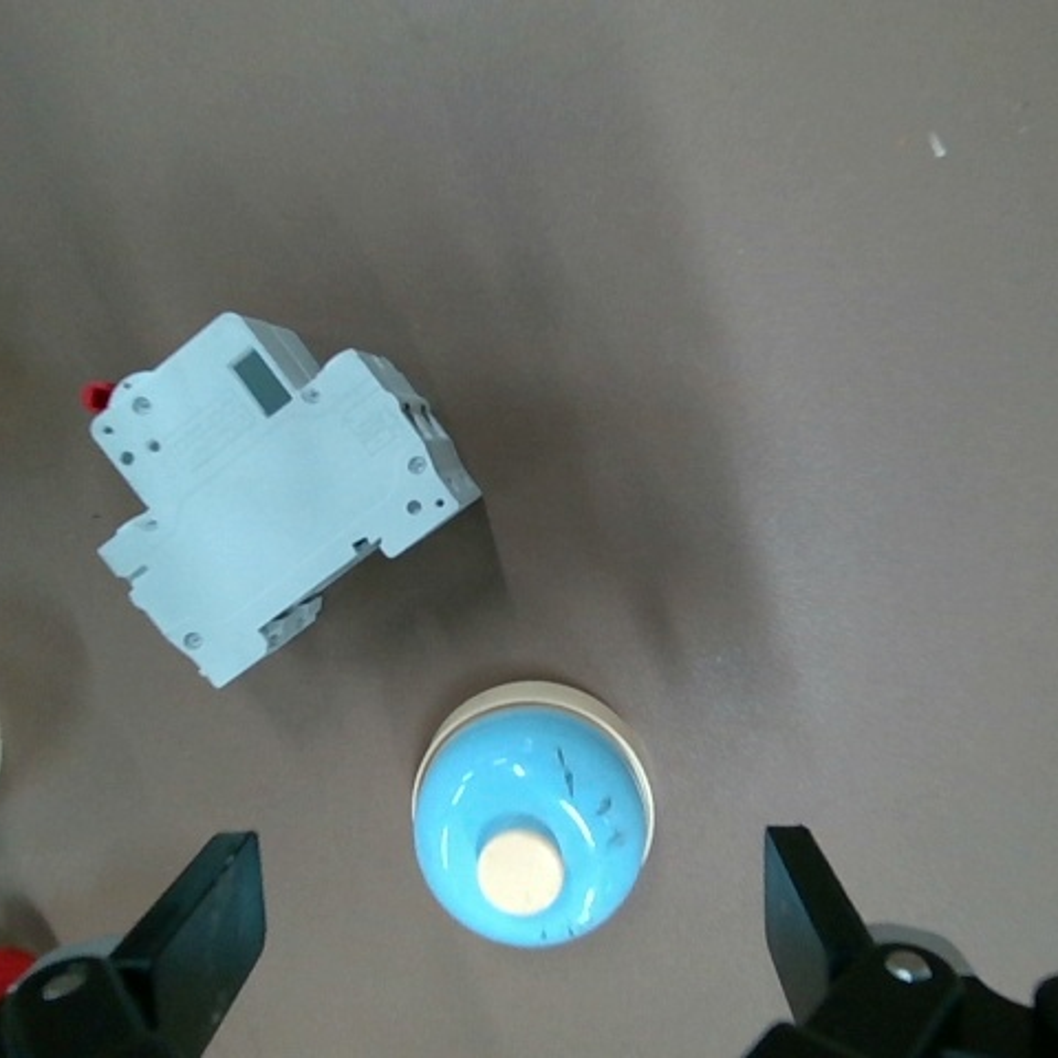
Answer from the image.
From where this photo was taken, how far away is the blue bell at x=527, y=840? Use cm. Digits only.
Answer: 19.3
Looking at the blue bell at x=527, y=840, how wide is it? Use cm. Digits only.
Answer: 5.9
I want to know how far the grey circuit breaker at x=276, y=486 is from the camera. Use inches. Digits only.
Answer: 7.5
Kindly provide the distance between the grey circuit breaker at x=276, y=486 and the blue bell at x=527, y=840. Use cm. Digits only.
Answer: 9.8
